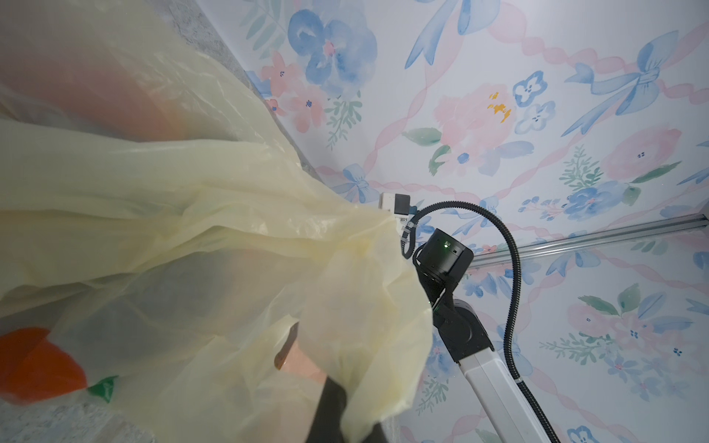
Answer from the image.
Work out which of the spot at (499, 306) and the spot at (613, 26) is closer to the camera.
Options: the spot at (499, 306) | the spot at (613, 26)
the spot at (613, 26)
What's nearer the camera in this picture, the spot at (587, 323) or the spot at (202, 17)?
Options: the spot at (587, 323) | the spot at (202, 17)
the spot at (202, 17)
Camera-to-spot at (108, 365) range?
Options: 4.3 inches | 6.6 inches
6.6 inches
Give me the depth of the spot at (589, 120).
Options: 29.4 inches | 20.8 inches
20.8 inches
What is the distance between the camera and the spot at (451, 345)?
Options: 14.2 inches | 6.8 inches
14.2 inches
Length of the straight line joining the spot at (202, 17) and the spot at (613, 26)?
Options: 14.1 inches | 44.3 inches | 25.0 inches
25.0 inches
